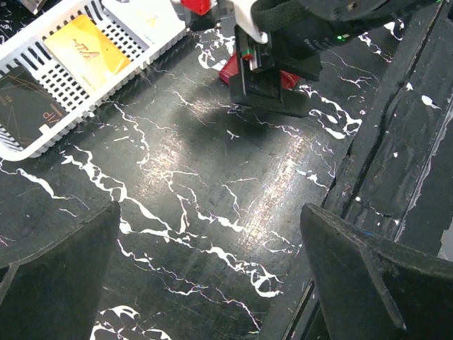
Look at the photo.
> Which sideways move, left or right, lines the gripper up with the black card at pixel x=18, y=106?
left
> Seen in the photo, is the orange card at pixel x=86, y=46 positioned left or right of the black card at pixel x=18, y=106?
right
> Moving forward 0.47 m, would the gripper's fingertips go farther than the orange card at pixel x=86, y=46?
yes
> Compared to the black card at pixel x=18, y=106, which way vertically is the orange card at pixel x=86, y=46 in the image, down or up?
up
